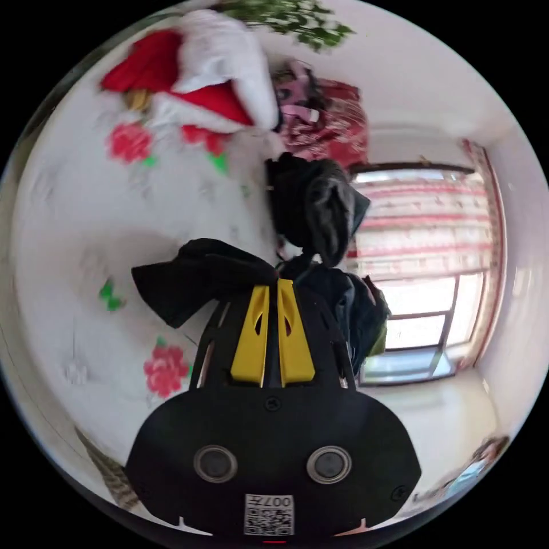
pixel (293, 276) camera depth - 65.6 centimetres
